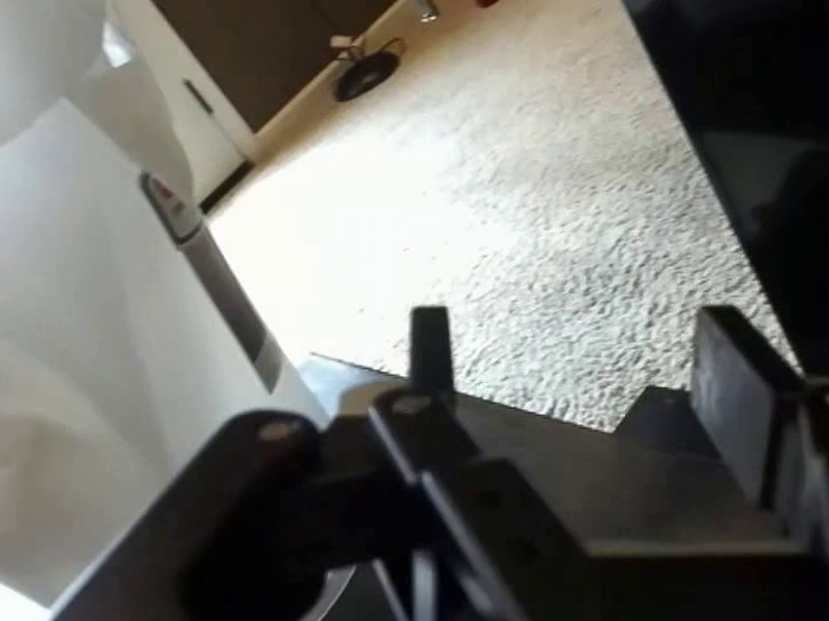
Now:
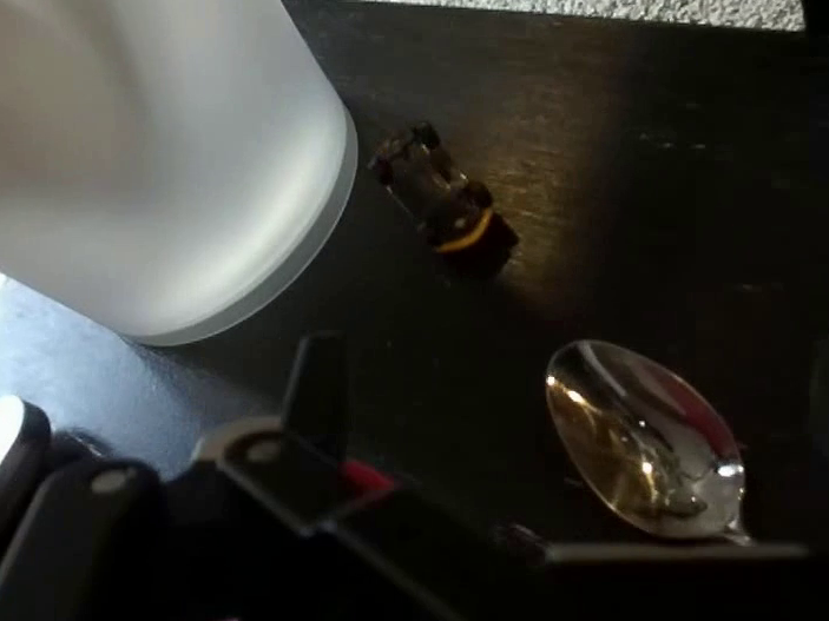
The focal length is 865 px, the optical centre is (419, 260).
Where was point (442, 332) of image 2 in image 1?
out of view
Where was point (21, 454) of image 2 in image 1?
out of view
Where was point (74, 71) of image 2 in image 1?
[121, 477]
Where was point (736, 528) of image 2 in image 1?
out of view
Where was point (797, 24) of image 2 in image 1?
out of view
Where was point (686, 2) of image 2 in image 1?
hidden
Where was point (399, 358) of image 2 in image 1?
out of view
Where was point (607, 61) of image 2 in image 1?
[571, 465]
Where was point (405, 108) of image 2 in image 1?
hidden
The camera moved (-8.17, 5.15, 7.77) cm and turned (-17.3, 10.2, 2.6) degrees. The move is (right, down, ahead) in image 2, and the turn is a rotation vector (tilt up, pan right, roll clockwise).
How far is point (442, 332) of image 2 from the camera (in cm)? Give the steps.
Match in image 1: out of view, so can't triangulate
Depth by eye ≈ 33.1 cm
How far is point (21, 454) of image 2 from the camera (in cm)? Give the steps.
Match in image 1: out of view, so can't triangulate
Depth by eye ≈ 36.5 cm
